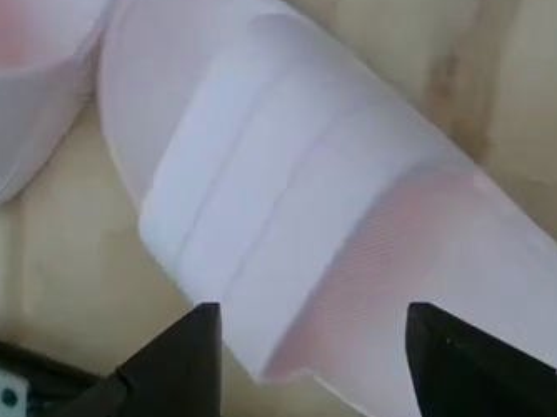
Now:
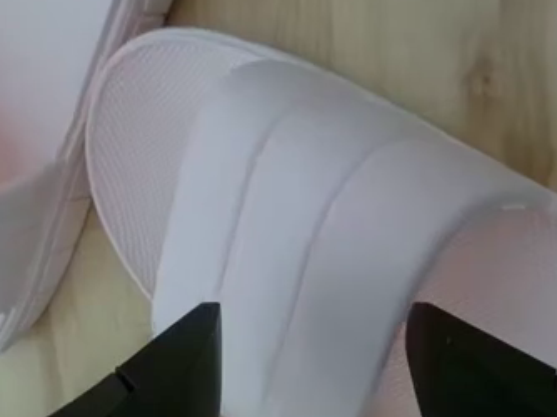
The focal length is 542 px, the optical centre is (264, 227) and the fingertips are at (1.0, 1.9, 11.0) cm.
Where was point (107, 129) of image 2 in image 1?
[129, 39]
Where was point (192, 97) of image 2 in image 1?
[213, 31]
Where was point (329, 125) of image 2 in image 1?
[327, 79]
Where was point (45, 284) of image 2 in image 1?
[30, 166]
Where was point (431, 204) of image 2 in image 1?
[385, 158]
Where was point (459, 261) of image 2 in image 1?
[398, 206]
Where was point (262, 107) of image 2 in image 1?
[272, 56]
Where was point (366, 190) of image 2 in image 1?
[340, 142]
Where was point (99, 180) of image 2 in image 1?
[109, 83]
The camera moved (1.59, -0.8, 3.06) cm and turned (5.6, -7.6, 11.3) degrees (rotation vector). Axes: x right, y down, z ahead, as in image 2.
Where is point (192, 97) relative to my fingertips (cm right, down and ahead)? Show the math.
In image 1: (213, 31)
Lens distortion: small
Without the rotation = (213, 31) rotated by (-5.6, 7.6, -11.3) degrees = (254, 96)
Disparity in x = 254 − 192 = 62 px
Pixels from centre = 254 − 264 = -10 px
Depth = (focal length × move right − pixels from centre × move ahead) / disparity = (542 × 1.59 − (-10) × 3.06) / 62 = (861.78 − (-30.6)) / 62 = 892.38 / 62 = 14.4 cm
Right of the camera = (x − centre x) × depth / focal length = (192 − 264) × 14.4 / 542 = -1.9 cm
Down from the camera = (y − centre y) × depth / focal length = (97 − 227) × 14.4 / 542 = -3.5 cm
From the fingertips = (right, down, depth) − fingertips = (-1.9, -3.5, 14.4) − (1.0, 1.9, 11.0) = (-2.9, -5.4, 3.4) cm
Is that point where the fingertips would close? no
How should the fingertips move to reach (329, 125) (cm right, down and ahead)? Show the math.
In image 1: (327, 79)
Lens distortion: small
Without the rotation = (327, 79) rotated by (-5.6, 7.6, -11.3) degrees = (373, 115)
Disparity in x = 373 − 329 = 44 px
Pixels from centre = 373 − 264 = 109 px
Depth = (focal length × move right − pixels from centre × move ahead) / disparity = (542 × 1.59 − 109 × 3.06) / 44 = (861.78 − 333.54) / 44 = 528.24 / 44 = 12.0 cm
Right of the camera = (x − centre x) × depth / focal length = (329 − 264) × 12.0 / 542 = 1.4 cm
Down from the camera = (y − centre y) × depth / focal length = (125 − 227) × 12.0 / 542 = -2.3 cm
From the fingertips = (right, down, depth) − fingertips = (1.4, -2.3, 12.0) − (1.0, 1.9, 11.0) = (0.4, -4.2, 1.0) cm
Is that point where the fingertips would close? no
